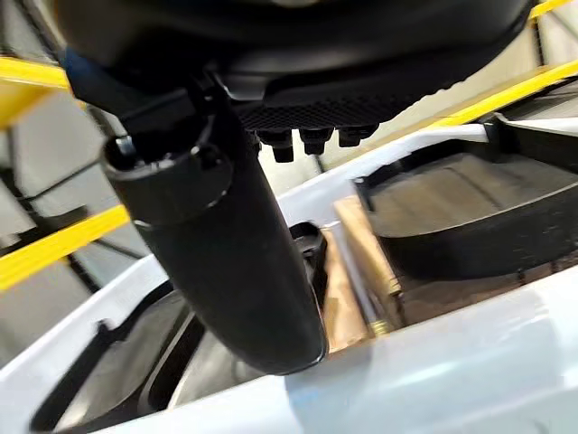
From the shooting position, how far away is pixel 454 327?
12.3 cm

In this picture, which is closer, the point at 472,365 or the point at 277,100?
the point at 277,100

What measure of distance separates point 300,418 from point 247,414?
0.02 m

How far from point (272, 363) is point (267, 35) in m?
0.08

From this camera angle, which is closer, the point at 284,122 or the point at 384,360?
the point at 284,122

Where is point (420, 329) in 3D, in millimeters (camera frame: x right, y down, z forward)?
(60, 49, 125)

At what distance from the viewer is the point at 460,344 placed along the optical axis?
0.12m

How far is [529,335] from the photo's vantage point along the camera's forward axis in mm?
112

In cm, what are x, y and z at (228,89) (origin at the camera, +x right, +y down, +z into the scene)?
(-1.2, -2.7, 5.6)

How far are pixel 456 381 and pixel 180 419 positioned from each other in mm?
114

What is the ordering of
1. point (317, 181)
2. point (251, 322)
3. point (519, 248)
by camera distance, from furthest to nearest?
point (317, 181), point (519, 248), point (251, 322)

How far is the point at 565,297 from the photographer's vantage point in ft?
0.39

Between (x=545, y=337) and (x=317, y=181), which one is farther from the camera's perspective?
(x=317, y=181)

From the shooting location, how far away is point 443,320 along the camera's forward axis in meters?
0.13

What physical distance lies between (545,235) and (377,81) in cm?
14.5

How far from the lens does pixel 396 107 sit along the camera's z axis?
0.220 ft

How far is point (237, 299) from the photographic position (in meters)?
0.07

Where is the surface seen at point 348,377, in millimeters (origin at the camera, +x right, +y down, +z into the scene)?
(23, 60, 106)

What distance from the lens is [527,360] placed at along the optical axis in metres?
0.11

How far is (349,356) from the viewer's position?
113mm

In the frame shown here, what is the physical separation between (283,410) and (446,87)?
115 millimetres

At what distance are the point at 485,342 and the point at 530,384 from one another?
23 millimetres

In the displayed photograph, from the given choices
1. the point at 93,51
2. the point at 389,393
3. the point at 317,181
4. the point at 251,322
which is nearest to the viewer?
the point at 93,51
